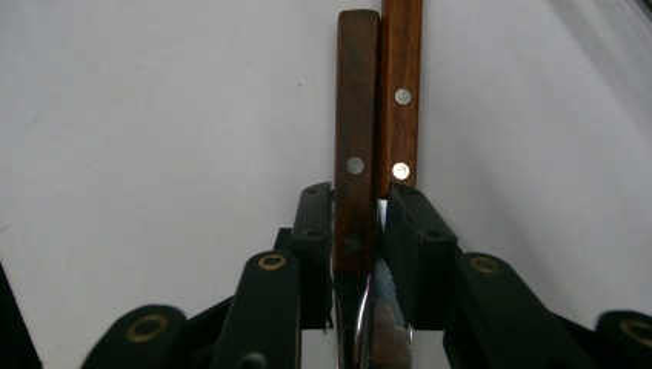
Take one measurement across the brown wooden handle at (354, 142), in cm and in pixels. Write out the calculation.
Actual size ≈ 1.2 cm
Edge pixels: (335, 142), (375, 143)
Apparent size = √((375 - 335)² + (143 - 142)²) = 40 px
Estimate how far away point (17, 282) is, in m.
0.121
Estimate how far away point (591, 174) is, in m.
0.122
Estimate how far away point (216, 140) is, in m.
0.128
